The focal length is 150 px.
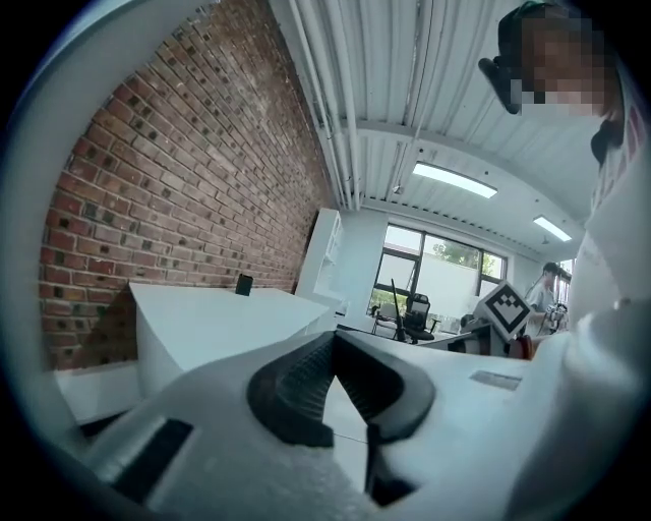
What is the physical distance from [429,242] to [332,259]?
2555 millimetres

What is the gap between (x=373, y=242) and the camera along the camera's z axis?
3.279 m

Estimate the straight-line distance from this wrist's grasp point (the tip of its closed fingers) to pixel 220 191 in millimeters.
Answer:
996

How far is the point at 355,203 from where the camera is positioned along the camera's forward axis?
3019 mm

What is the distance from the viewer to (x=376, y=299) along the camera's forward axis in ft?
11.003

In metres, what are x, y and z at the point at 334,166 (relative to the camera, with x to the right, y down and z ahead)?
(0.037, -1.342, 2.076)

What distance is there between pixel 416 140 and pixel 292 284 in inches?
93.76

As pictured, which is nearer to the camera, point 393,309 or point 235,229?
point 235,229

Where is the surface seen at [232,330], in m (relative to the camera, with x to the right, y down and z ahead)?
(-0.365, 0.271, 0.476)

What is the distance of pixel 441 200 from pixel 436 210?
1.213 feet

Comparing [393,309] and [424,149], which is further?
[393,309]

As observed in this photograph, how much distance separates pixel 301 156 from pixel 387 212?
2.475 metres

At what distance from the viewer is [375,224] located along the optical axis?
3.344m

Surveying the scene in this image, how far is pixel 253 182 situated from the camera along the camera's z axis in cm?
96.0

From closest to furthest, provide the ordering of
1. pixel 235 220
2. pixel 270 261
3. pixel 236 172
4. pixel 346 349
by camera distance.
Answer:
pixel 346 349
pixel 236 172
pixel 235 220
pixel 270 261

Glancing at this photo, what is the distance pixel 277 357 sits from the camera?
0.068 m

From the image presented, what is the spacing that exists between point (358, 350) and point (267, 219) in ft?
4.351

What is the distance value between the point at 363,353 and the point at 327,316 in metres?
1.942

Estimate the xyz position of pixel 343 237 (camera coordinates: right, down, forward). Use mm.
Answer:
(260, -428, 3362)

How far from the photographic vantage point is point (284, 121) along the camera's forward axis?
3.283 feet

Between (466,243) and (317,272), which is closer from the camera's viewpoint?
(317,272)

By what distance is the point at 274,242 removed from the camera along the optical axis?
1417mm

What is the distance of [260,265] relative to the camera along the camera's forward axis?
1295 millimetres

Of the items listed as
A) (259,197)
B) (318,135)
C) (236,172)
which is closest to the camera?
(236,172)

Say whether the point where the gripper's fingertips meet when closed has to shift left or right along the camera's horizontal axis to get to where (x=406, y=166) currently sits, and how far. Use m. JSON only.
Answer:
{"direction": "right", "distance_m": 1.160}

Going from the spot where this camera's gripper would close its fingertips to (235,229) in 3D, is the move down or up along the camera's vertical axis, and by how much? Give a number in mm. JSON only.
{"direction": "up", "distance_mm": 238}

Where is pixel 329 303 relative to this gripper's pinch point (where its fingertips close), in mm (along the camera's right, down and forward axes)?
(-41, 556, 1827)
